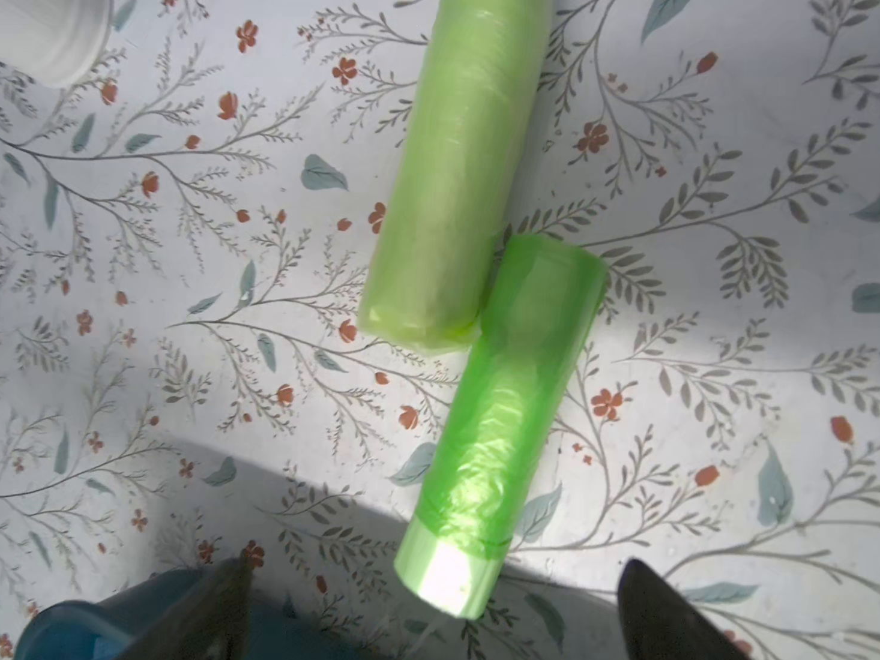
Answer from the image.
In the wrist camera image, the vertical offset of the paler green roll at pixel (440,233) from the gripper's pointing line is 0.057 m up.
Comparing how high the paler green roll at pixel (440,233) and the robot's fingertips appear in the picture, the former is higher.
